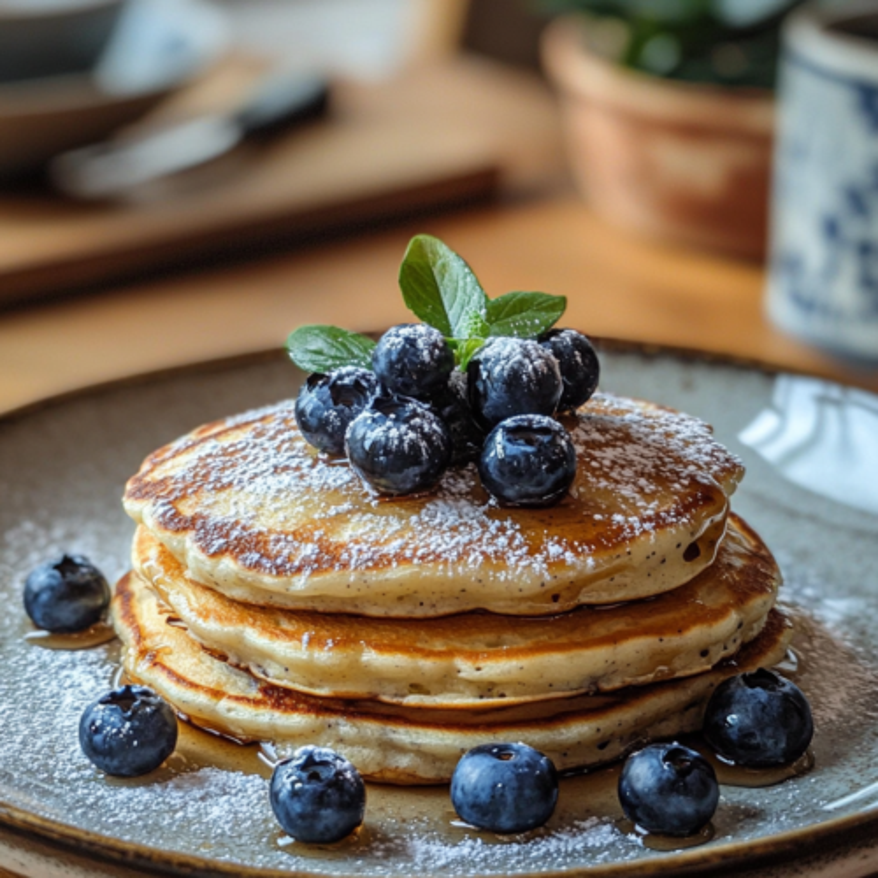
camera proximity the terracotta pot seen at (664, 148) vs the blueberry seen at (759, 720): The blueberry
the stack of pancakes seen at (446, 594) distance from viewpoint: 32 cm
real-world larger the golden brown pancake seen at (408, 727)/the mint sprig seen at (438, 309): The golden brown pancake
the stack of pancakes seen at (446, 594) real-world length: 10 cm
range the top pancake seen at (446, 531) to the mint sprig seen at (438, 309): 5 cm
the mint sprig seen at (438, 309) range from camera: 35 cm
